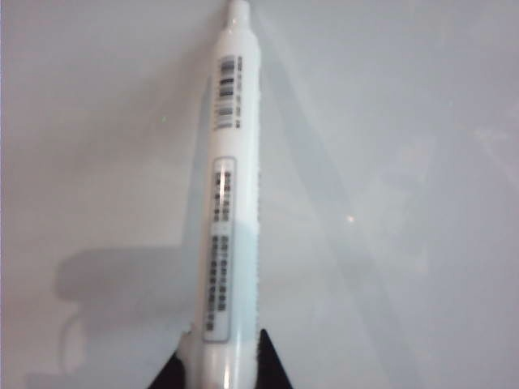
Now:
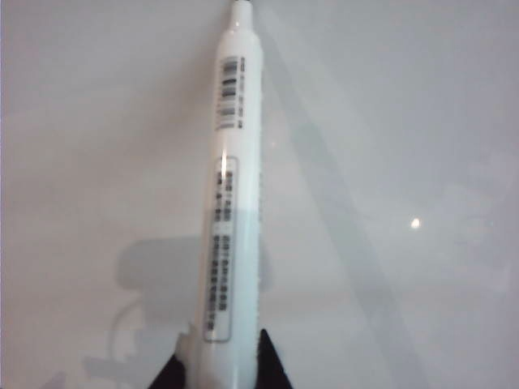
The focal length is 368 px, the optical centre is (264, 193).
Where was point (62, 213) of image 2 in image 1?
out of view
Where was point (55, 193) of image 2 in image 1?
out of view
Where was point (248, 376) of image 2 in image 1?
moved
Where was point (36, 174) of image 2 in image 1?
out of view
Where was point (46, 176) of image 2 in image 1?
out of view
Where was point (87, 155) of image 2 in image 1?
out of view
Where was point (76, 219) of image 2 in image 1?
out of view
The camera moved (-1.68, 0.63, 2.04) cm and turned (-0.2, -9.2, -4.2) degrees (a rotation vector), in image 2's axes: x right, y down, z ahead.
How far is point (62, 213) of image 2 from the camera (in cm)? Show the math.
Same point in image 1: out of view, so can't triangulate
Depth by eye ≈ 23.2 cm
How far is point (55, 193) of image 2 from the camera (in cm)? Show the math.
Same point in image 1: out of view, so can't triangulate
Depth by eye ≈ 22.7 cm
